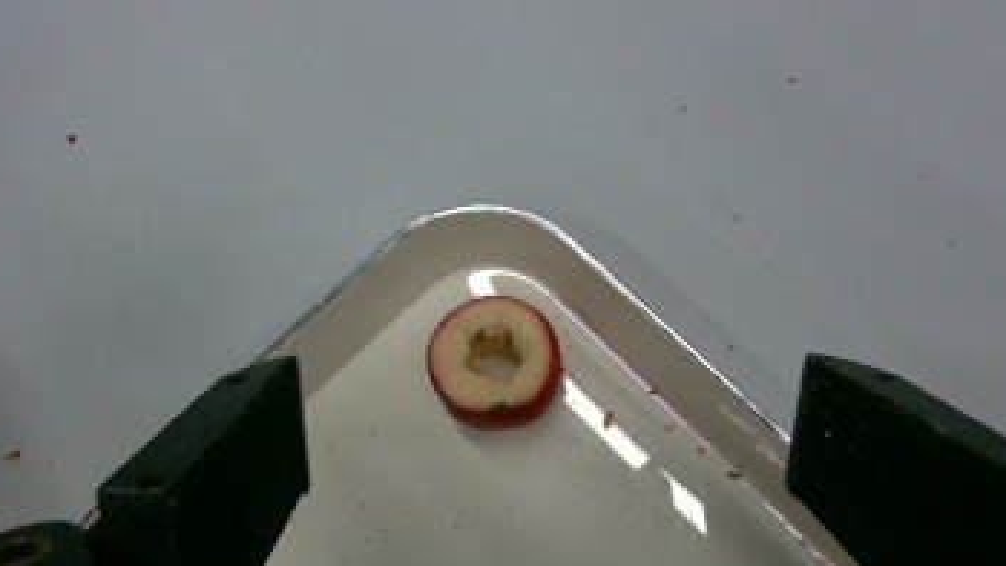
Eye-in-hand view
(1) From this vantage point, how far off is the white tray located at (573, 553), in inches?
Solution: It's roughly 5.4 inches from the lens.
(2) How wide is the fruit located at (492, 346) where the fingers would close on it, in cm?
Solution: Something like 2.8 centimetres.
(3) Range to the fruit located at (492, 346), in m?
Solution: Roughly 0.139 metres.
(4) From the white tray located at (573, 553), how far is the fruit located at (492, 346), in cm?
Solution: About 4.9 centimetres apart.
